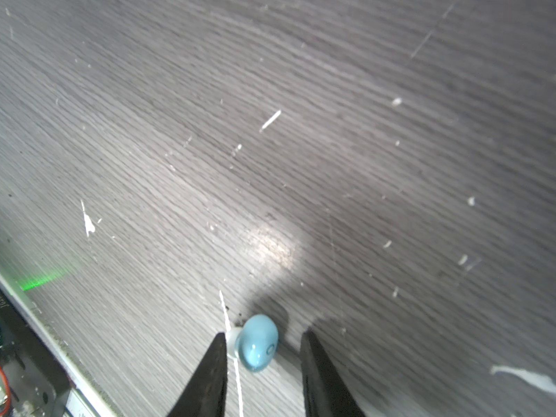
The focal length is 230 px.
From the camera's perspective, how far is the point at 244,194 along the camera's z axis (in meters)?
0.098

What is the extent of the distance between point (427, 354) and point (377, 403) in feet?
0.091

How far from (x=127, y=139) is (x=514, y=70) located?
149 mm

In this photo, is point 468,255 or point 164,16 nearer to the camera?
point 468,255

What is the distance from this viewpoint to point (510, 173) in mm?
69

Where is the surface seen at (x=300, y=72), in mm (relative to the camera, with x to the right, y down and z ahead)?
(8, -45, 84)

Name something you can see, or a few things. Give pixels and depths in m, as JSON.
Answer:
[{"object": "tabletop", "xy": [380, 144], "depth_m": 0.079}, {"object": "light blue earbud", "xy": [258, 343], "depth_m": 0.091}]

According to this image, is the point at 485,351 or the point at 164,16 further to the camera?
the point at 164,16

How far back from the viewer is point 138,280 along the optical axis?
127mm

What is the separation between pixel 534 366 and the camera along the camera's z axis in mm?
73

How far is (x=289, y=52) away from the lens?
8.4 centimetres

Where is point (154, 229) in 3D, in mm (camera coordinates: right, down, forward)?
(-64, 10, 118)

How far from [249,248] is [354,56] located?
76 mm

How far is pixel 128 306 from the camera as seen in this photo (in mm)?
134

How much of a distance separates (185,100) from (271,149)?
46 mm

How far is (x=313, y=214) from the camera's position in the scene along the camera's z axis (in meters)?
0.089

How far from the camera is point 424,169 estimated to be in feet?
0.247
